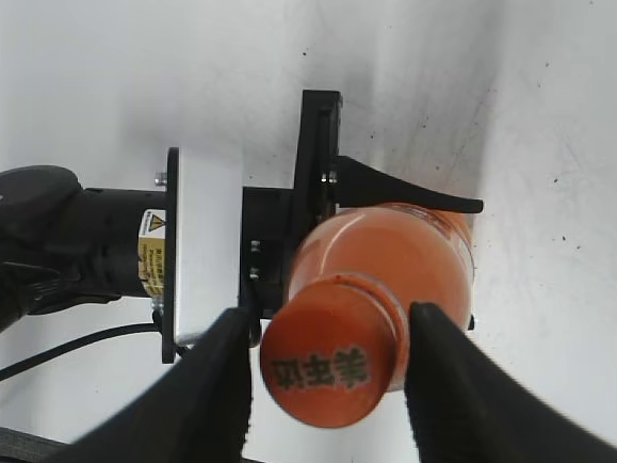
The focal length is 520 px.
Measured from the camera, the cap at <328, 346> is 4.2 inches away.
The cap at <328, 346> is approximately 1.2 inches in width.
